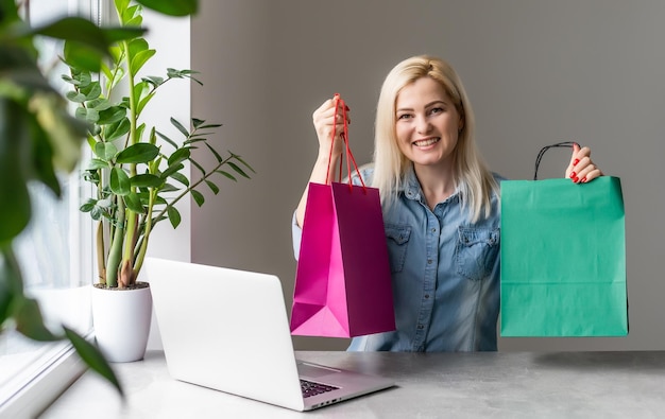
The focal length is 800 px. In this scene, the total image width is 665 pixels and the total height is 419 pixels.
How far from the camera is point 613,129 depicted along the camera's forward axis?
3.02 m

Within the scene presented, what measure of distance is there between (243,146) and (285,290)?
0.61 metres

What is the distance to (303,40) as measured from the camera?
2.93 meters

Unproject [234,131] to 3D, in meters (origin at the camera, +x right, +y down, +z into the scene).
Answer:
(-0.32, -0.25, 2.56)

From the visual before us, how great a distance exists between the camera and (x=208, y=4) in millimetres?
2184

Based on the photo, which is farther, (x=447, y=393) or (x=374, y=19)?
(x=374, y=19)

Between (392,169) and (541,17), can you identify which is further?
(541,17)

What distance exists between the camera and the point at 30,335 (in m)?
0.24

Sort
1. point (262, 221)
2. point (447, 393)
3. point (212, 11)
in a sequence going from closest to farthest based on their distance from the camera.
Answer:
point (447, 393) → point (212, 11) → point (262, 221)

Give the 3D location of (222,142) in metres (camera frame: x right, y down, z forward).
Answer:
(-0.34, -0.21, 2.47)

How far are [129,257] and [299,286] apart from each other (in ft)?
1.28

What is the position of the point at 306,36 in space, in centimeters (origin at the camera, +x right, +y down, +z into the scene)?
(-10, -63, 293)

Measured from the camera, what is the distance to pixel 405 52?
2.97 metres

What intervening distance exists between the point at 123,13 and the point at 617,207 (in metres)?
1.07

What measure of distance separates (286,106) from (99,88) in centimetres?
145

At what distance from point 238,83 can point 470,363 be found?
132cm

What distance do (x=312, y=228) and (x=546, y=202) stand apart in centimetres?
48

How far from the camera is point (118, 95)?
191 centimetres

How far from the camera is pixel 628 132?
3.02 m

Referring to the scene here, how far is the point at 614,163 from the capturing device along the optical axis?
9.95ft

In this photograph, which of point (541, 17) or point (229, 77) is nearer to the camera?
point (229, 77)

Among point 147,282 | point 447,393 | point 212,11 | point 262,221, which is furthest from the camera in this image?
point 262,221

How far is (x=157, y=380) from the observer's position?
152 cm
